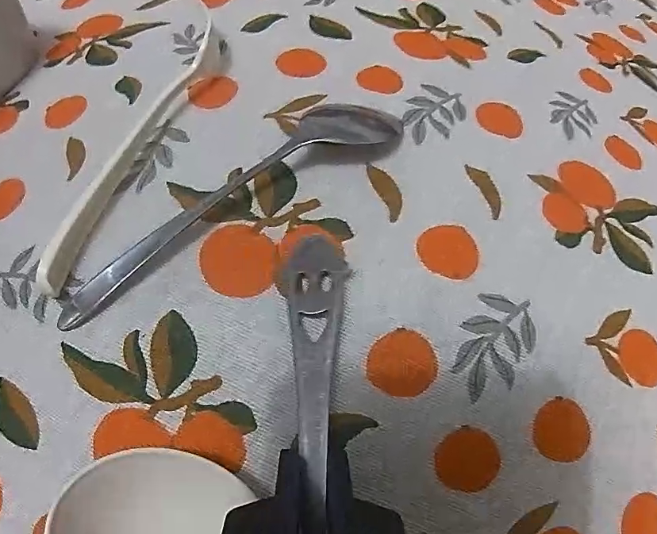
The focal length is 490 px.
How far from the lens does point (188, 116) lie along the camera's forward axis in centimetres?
18.5

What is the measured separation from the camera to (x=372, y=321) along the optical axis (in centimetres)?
14.6

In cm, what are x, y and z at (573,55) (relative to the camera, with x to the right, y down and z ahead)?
(13.2, -12.1, 22.6)

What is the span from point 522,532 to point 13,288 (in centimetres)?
18.4

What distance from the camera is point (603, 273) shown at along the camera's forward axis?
159 mm

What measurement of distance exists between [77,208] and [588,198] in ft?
0.629

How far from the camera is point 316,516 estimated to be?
0.332ft

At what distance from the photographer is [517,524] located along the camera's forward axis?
118 mm

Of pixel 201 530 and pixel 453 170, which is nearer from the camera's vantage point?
pixel 201 530

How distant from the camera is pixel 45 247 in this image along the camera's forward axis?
155mm

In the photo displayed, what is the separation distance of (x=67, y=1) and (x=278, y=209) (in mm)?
222

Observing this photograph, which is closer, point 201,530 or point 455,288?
point 201,530

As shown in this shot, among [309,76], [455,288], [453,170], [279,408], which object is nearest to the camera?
[279,408]

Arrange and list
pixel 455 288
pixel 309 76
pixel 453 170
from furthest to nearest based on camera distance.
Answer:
pixel 309 76 > pixel 453 170 > pixel 455 288

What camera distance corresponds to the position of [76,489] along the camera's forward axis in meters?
0.106

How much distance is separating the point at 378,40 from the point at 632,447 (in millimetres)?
199

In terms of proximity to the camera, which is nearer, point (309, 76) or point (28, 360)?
point (28, 360)

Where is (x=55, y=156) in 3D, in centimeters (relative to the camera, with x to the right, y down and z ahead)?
(-11.0, -4.9, 17.6)

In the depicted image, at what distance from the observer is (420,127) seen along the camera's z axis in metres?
0.186

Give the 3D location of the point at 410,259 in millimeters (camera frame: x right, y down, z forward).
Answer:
(26, -3, 157)

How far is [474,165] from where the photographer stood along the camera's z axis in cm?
17.8

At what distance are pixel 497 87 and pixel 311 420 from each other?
16.8 centimetres

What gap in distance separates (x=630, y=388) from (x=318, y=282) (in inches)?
4.35
